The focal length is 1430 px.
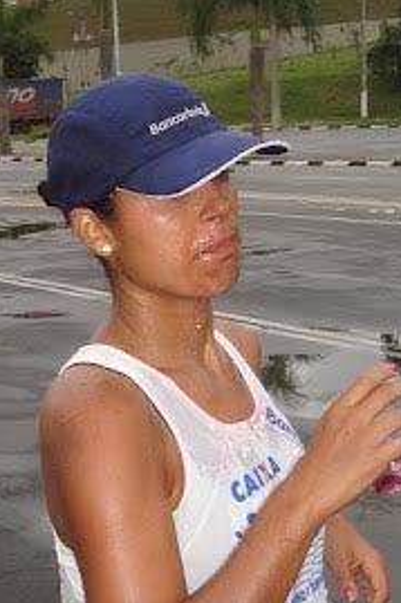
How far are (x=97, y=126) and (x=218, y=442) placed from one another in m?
0.49

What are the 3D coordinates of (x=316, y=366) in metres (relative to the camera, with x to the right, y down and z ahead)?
(0.88, 0.49, 10.89)

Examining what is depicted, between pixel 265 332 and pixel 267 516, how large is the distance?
1065cm

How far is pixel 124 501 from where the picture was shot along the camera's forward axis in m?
1.85

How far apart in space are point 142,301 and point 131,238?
106mm

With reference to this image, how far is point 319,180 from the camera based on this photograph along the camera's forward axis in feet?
103

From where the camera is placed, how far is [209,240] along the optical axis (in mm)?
2144

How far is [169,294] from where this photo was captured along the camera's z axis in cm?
217

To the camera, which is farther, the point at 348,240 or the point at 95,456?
the point at 348,240

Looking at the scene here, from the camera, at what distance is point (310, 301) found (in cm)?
1440

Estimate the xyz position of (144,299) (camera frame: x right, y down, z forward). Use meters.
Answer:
(-0.09, 0.00, 2.18)

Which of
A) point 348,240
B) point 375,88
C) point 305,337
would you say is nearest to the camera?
point 305,337

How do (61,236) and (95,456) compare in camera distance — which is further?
(61,236)

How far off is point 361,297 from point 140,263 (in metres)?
12.6

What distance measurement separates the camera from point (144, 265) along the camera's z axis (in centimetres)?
215

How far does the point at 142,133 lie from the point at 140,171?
5 centimetres

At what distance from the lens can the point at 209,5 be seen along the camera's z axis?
162 ft

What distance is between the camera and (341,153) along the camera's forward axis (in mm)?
43588

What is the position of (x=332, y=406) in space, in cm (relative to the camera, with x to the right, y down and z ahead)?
(18, 14, 194)

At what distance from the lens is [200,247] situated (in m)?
2.14

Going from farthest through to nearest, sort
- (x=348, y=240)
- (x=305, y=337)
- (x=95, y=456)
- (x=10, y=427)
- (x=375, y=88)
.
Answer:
(x=375, y=88) → (x=348, y=240) → (x=305, y=337) → (x=10, y=427) → (x=95, y=456)

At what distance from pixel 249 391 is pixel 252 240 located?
59.0 ft

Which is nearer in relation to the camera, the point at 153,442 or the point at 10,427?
the point at 153,442
